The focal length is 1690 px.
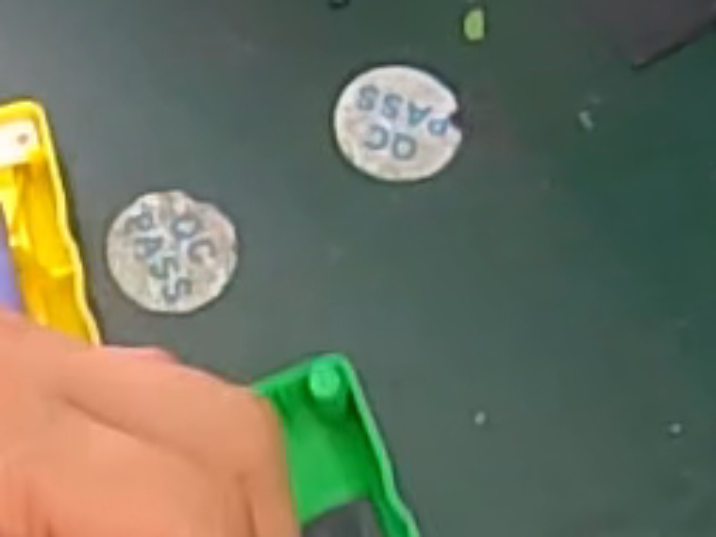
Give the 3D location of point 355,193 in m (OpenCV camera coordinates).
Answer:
(-0.001, -0.016, 0.367)

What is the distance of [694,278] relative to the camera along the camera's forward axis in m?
0.363

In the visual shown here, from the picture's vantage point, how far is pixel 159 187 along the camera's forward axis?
36.6cm

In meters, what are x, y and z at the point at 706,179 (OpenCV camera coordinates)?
(0.076, -0.020, 0.370)

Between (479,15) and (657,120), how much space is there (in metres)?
0.047

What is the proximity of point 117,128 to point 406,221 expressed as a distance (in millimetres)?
67

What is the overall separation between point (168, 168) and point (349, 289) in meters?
0.049

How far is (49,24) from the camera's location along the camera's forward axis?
1.254ft

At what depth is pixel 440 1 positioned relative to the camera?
382 mm

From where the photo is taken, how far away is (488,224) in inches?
14.34

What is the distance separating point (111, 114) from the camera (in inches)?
14.73

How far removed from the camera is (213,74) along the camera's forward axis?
14.83 inches

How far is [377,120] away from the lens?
0.371 meters

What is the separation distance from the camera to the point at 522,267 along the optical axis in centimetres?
36.2

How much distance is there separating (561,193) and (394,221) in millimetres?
37

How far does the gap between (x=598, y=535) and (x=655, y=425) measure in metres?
0.026

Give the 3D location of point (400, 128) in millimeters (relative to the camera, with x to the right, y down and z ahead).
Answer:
(9, -31, 370)
